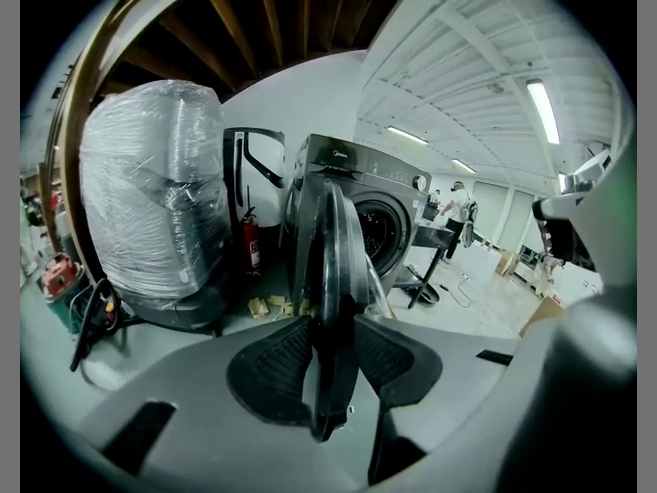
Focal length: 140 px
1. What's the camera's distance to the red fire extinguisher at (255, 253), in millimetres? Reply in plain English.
The red fire extinguisher at (255, 253) sits about 868 millimeters away.
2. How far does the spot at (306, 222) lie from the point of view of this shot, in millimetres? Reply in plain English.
Maybe 499 millimeters.
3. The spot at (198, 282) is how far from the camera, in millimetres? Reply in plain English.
Its depth is about 470 millimeters.
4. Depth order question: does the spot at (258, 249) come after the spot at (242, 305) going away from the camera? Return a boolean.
True
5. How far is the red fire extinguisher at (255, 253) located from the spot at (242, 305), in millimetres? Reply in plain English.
I'd say 327 millimeters.
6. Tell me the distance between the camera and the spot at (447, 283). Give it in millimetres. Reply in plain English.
Depth: 1793 millimeters.
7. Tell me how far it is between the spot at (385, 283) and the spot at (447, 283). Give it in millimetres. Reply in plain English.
That's roughly 1790 millimeters.
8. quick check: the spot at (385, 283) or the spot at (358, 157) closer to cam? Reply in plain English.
The spot at (358, 157) is closer to the camera.
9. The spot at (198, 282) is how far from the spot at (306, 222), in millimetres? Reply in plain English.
About 515 millimeters.
